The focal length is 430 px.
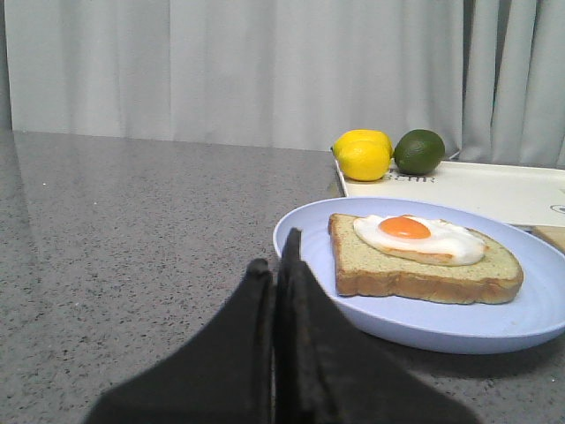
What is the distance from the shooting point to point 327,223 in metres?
0.41

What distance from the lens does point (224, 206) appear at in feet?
1.60

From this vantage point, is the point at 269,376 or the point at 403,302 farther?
the point at 403,302

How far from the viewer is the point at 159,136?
2.576 ft

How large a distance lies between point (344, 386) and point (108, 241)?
36.3 cm

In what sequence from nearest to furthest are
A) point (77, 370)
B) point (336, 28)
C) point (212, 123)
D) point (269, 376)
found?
point (269, 376)
point (77, 370)
point (336, 28)
point (212, 123)

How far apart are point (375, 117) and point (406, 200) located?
36.3cm

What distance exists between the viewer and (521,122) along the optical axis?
770 millimetres

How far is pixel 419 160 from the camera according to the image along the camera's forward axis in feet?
2.04

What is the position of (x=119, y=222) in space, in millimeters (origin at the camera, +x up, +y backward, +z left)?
(-29, -429, 161)

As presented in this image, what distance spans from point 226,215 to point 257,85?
35.9cm

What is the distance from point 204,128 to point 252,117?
8.9 centimetres

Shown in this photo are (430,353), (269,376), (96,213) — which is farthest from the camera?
(96,213)

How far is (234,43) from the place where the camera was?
28.68 inches

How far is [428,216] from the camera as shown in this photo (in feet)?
1.41

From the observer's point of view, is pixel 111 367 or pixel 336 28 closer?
pixel 111 367

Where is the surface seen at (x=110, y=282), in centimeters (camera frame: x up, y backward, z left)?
(-6.6, -32.1, 12.7)

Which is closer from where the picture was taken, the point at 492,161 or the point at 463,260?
the point at 463,260

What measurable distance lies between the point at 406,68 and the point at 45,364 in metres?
0.68

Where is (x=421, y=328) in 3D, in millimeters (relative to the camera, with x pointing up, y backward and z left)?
(-74, -239, -76)

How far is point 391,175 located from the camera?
639mm

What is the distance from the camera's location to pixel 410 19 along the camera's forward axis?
71.4 cm

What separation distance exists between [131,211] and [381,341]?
11.62 inches
